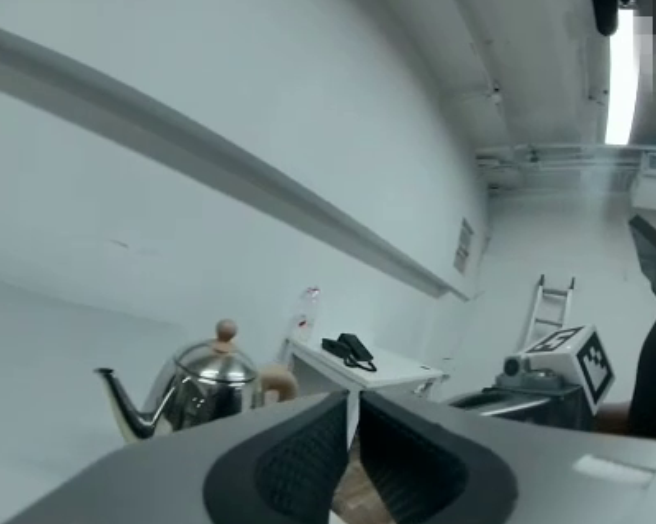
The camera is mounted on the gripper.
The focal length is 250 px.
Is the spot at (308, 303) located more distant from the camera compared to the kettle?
Yep
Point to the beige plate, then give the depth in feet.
Not in this picture
